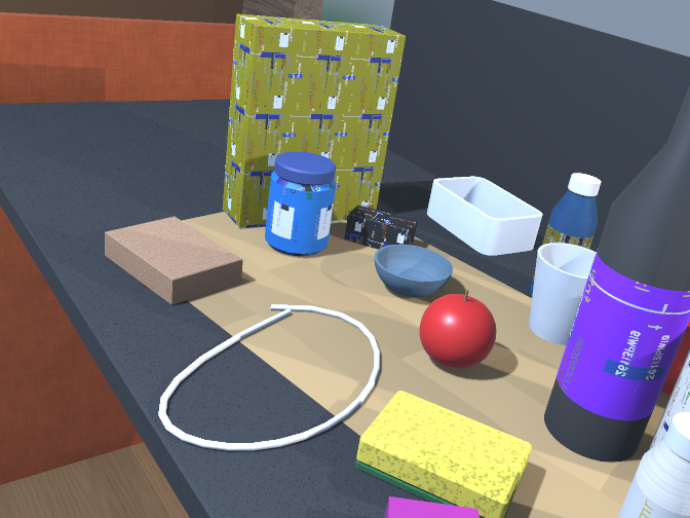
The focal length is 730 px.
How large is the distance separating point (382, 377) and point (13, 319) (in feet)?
2.859

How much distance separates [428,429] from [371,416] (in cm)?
6.1

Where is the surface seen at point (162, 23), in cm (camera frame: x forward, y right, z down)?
(116.7, -28.6, -37.1)

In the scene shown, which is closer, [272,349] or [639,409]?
[639,409]

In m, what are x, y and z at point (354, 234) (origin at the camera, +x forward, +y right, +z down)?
(0.827, 0.011, -0.027)

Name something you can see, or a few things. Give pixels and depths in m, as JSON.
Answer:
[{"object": "bottle", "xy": [647, 276], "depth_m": 0.478}, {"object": "jar", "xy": [300, 204], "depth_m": 0.749}, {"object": "box", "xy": [378, 228], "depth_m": 0.814}]

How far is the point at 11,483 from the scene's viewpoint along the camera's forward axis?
1.389m

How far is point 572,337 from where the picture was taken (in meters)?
0.542

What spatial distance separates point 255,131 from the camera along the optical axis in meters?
0.776

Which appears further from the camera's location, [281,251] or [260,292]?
[281,251]

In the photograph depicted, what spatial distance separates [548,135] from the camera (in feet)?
3.782

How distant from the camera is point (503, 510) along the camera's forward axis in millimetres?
459

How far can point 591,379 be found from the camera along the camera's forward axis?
1.716ft

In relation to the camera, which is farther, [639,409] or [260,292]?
[260,292]

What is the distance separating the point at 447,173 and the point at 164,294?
0.807 metres

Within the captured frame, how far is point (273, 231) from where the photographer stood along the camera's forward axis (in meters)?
0.774

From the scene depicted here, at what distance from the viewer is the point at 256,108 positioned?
76.5 cm

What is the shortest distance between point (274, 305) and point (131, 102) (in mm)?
655
